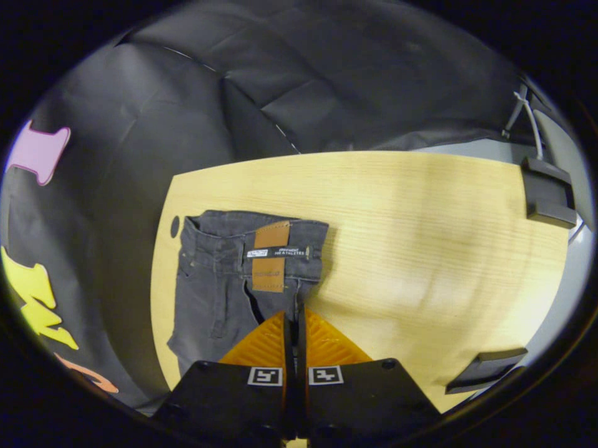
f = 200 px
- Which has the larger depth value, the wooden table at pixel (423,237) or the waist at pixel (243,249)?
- That's the waist.
